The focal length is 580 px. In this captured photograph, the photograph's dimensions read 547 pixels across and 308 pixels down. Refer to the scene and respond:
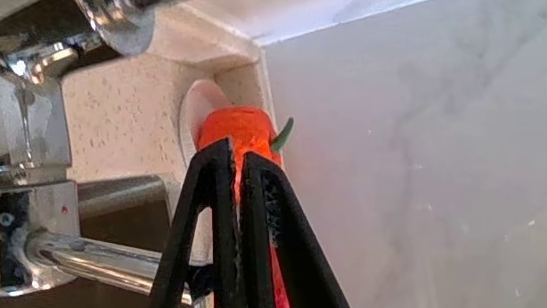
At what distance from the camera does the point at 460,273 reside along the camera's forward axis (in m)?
0.51

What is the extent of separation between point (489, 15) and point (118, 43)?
41.0 centimetres

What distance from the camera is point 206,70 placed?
0.53m

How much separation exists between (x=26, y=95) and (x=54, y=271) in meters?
0.06

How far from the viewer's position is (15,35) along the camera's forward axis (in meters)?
0.17

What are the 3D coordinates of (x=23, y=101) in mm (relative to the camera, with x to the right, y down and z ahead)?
(-80, -17, 177)

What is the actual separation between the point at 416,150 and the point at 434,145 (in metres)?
0.01

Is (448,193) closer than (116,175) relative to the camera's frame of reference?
No

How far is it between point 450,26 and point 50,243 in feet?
1.41

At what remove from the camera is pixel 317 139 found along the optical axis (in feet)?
1.80

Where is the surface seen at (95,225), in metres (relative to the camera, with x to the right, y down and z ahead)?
(-0.149, 0.059, 0.465)

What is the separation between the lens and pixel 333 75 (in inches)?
21.48

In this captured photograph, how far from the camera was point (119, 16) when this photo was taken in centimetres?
16.9

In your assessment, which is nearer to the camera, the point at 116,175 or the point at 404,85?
the point at 116,175

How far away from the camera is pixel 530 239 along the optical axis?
498 millimetres

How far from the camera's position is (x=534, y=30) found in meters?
0.50

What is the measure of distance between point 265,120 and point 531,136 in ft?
0.69

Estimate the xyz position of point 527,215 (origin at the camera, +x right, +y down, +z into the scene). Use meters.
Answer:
(0.199, 0.050, 0.499)

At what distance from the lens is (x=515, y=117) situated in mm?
503

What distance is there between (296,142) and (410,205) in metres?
0.12
